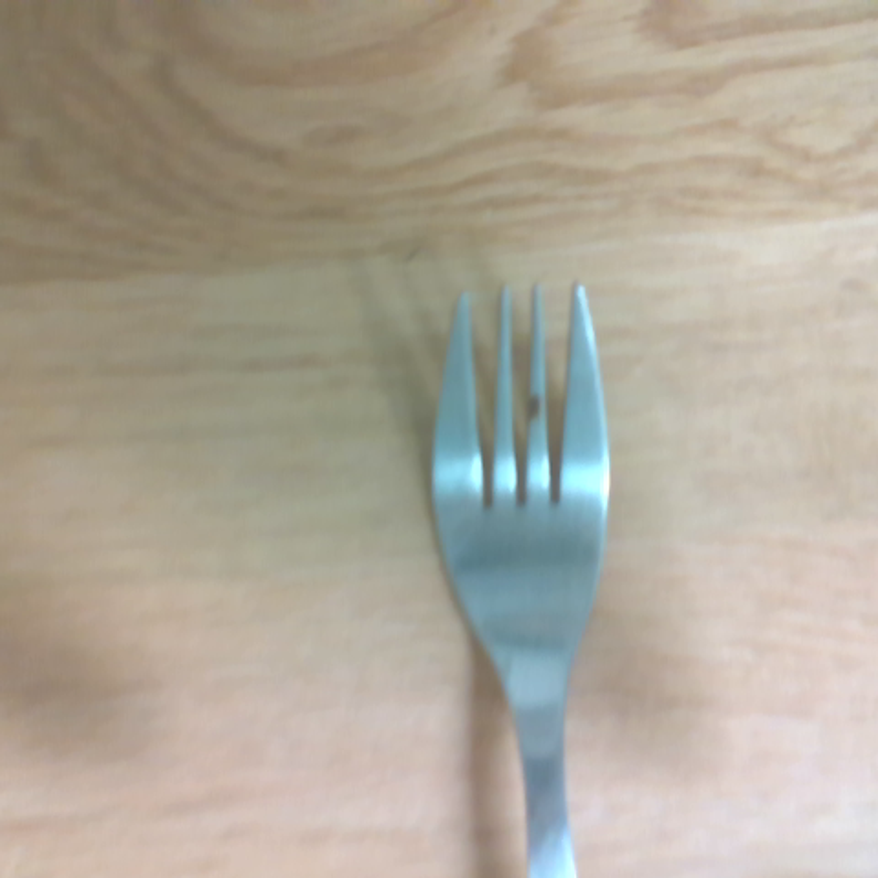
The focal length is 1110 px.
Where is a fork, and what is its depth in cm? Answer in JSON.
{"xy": [520, 549], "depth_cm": 17.5}
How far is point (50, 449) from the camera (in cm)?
18.1
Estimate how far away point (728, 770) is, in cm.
17.7
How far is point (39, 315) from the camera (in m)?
0.182
